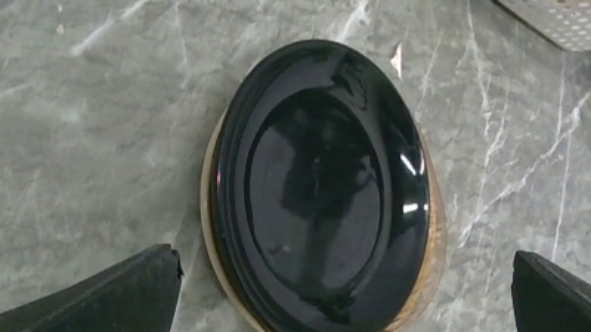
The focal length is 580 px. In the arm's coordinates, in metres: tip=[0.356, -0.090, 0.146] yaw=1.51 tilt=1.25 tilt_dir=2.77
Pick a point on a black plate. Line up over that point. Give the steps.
Black plate: pixel (318, 199)
Where the gripper would land: (141, 287)
Error right in the image ≈ 0.077 m
Error up in the image ≈ 0.048 m
Image right, in the arm's axes = (cos(yaw), sin(yaw)) = (cos(1.51), sin(1.51)) = (0.061, 0.998)
Image up, in the arm's axes = (-sin(yaw), cos(yaw)) = (-0.998, 0.061)
Move = error right × image right + error up × image up = 0.077 × (0.061, 0.998) + 0.048 × (-0.998, 0.061) = (-0.043, 0.080) m
Goal = tip + move = (0.356, -0.090) + (-0.043, 0.080) = (0.313, -0.010) m
Distance to move = √((-0.043)² + 0.080²) = 0.091 m
Lined up already (within 0.02 m)? 0.091 ≥ 0.02, so no
